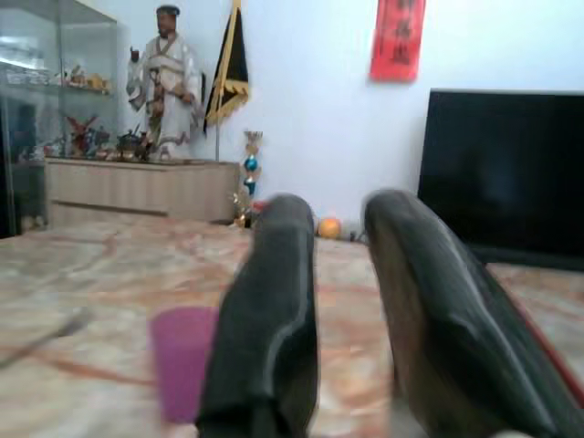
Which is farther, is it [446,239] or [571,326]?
[571,326]

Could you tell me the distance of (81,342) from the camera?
1.449ft

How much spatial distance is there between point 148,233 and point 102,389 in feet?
2.341

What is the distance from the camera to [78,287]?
0.602 metres

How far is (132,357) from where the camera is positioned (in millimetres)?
423

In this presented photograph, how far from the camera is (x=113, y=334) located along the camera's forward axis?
0.468 metres

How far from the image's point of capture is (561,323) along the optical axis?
2.192 feet

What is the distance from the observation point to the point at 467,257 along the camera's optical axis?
6.8cm

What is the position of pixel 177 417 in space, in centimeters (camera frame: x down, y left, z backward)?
(18.2, 10.1, -32.9)

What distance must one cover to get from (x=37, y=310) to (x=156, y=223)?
672 mm

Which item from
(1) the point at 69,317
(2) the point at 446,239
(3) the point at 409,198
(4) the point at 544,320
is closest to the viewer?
(2) the point at 446,239

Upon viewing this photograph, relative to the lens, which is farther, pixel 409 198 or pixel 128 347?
pixel 128 347

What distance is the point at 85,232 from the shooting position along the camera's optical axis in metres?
0.977

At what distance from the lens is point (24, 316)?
490mm

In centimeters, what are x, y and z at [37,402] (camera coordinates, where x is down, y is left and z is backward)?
(17.3, 23.1, -33.8)

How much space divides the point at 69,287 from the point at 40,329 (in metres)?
0.146

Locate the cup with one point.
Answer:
(184, 362)

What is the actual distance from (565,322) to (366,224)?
77.3cm
